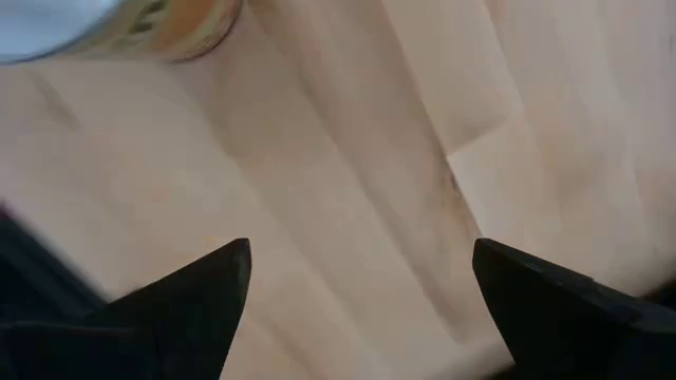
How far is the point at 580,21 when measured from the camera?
15.9 cm

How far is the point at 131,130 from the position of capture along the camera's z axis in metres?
0.15

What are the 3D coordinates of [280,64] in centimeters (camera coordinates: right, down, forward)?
(-2.4, -5.7, 15.0)

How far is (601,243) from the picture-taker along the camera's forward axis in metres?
0.20

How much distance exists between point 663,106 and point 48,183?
0.31m

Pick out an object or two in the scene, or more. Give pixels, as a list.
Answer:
- can (106, 21)

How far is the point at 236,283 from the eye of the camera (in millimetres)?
89

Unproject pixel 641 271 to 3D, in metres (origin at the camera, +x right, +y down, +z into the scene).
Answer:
(0.189, 0.049, 0.209)

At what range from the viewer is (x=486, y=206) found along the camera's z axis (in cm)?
18.1

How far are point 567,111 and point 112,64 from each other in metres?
0.22

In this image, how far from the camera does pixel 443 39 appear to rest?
6.00 inches

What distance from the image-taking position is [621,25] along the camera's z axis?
0.16 meters

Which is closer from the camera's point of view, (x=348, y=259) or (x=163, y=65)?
(x=163, y=65)

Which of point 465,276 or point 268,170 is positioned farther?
point 465,276

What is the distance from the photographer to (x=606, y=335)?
63mm

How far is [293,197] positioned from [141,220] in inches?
3.01

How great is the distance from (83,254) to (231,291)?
0.437 ft

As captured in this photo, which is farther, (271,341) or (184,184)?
(271,341)
